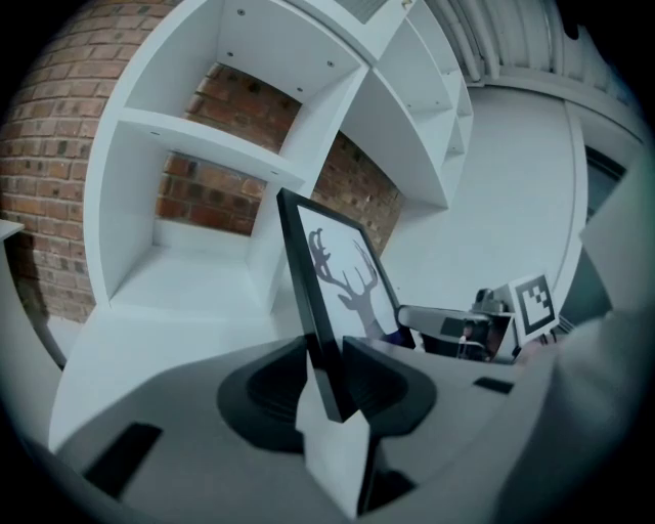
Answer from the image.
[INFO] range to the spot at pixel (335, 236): 164 millimeters
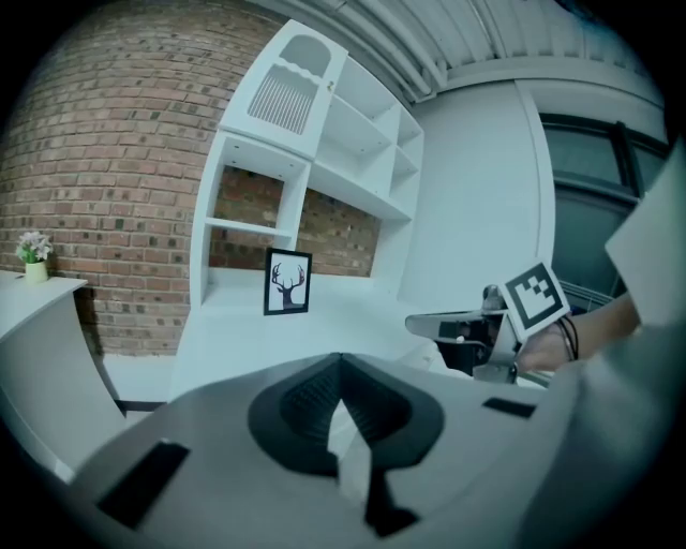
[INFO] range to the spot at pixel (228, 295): 495 millimeters
